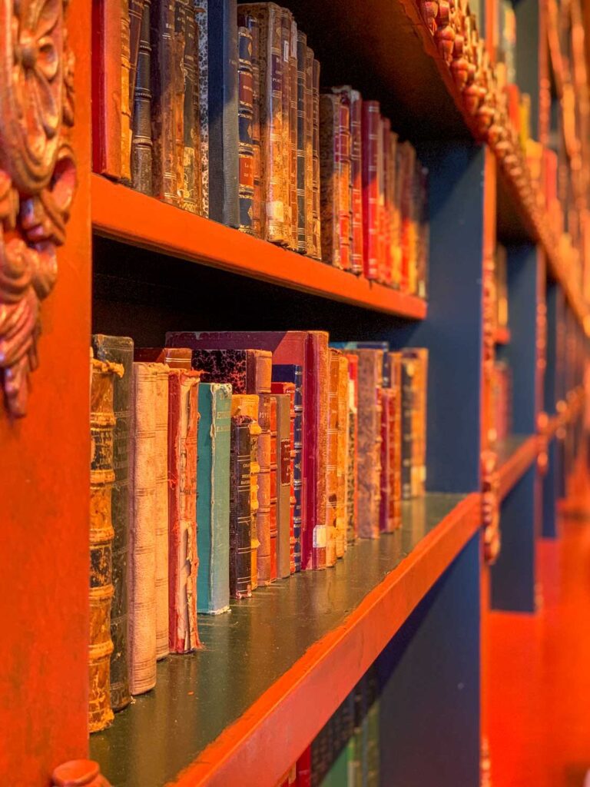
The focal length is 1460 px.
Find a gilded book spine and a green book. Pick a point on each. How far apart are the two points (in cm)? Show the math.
Gilded book spine: at (101, 544), depth ≈ 89.5 cm
Green book: at (214, 499), depth ≈ 111.3 cm
Gap across the image ≈ 5.9 cm
Depth gap = 111.3 - 89.5 = 21.8 cm
Straight-line distance = √(gap across the image² + depth gap²) = √(5.9² + 21.8²) = 22.6 cm
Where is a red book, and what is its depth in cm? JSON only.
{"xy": [371, 187], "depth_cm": 150.6}
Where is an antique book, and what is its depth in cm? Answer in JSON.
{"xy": [120, 510], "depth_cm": 93.2}
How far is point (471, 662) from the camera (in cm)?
179.1
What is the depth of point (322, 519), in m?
1.308
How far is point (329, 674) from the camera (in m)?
1.026
